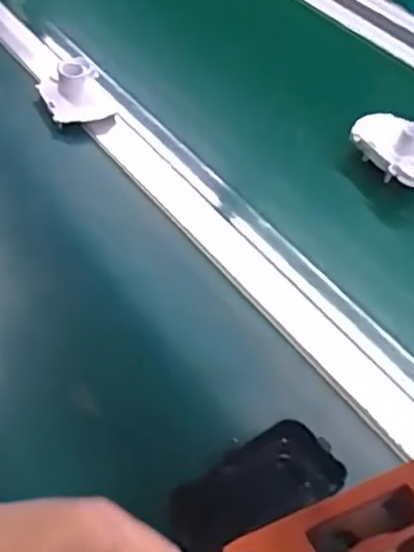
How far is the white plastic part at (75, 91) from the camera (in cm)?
66.5
